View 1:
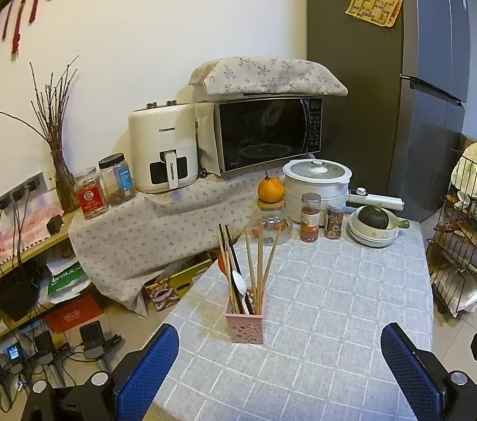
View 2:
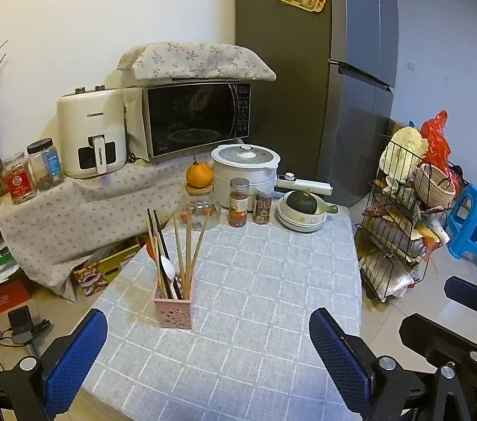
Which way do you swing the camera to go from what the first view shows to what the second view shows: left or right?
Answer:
right
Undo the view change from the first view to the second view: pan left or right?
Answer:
left
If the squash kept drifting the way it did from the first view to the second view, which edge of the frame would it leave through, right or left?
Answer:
left
